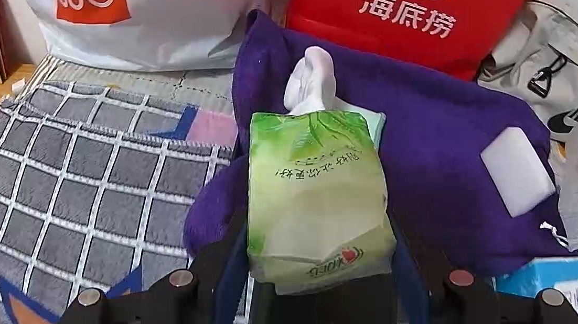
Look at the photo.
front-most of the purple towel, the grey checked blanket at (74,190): the grey checked blanket
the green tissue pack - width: 2 inches
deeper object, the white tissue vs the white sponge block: the white sponge block
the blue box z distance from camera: 7 inches
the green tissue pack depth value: 4 inches
